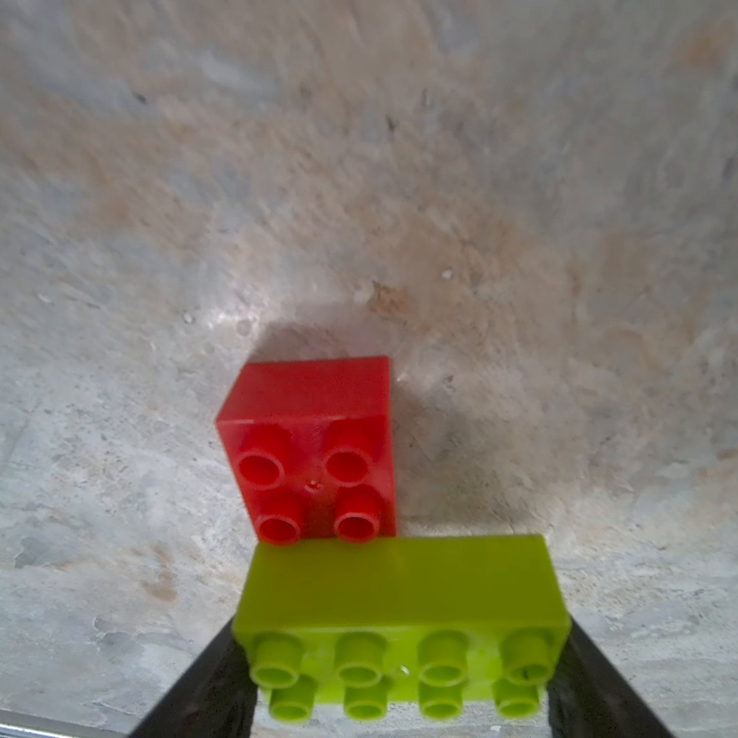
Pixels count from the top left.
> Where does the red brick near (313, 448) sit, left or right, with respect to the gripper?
Left
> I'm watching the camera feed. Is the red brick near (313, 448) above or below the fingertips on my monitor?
Above
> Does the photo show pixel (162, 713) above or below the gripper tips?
Below
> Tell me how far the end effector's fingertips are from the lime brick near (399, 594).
~2.2 centimetres
